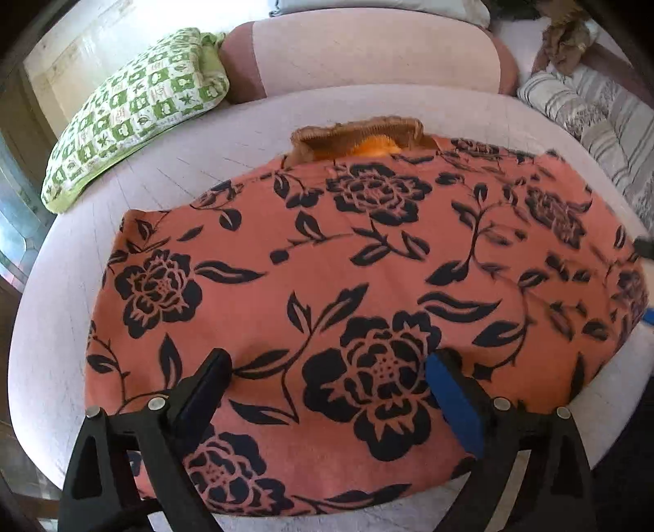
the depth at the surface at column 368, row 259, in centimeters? It's 14.6 centimeters away.
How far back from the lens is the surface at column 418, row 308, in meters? I'd say 0.125 meters.
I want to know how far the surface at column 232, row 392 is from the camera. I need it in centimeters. 10.4 centimeters.
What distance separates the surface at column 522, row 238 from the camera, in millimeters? 144 millimeters from the camera.
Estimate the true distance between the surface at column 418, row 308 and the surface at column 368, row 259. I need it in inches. About 1.6 inches apart.
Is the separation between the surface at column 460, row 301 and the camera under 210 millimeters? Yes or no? yes
